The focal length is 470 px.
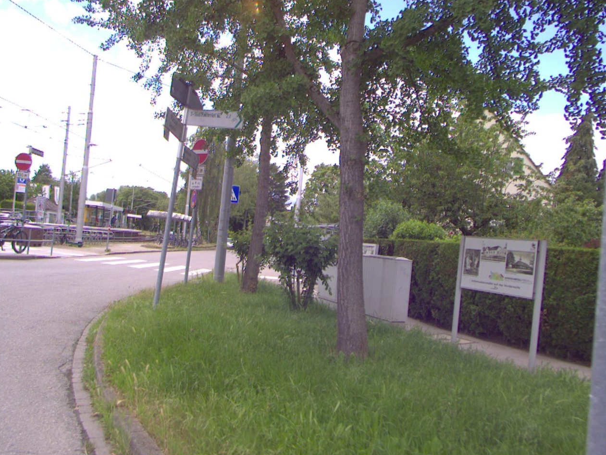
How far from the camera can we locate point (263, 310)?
7.27m

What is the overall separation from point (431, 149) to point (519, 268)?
239 centimetres

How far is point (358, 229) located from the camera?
5.52 metres

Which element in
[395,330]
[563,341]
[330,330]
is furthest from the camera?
[563,341]

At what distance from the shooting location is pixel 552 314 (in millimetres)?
8771

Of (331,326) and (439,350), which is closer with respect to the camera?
(439,350)

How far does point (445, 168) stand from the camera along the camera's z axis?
2070 centimetres

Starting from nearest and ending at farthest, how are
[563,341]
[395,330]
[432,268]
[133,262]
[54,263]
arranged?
1. [395,330]
2. [563,341]
3. [432,268]
4. [54,263]
5. [133,262]

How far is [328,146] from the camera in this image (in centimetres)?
637

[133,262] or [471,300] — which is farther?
[133,262]

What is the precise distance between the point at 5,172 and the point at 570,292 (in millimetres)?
73506

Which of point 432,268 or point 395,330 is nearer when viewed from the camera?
point 395,330

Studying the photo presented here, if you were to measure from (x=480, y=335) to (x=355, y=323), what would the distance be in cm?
586

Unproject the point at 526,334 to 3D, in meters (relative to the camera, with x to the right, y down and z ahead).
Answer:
(4.32, 2.01, 9.22)

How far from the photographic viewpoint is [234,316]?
6332 millimetres

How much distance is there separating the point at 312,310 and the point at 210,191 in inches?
1778

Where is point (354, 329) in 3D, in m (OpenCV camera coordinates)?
(0.60, 1.13, 5.43)

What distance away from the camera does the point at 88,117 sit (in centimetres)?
2438

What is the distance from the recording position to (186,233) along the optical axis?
41677mm

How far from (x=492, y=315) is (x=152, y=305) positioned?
6764 mm

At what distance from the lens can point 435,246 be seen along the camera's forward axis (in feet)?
37.3

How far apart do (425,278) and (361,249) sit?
6395 mm

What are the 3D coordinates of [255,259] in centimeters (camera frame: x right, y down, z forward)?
(-106, 70, 1063)
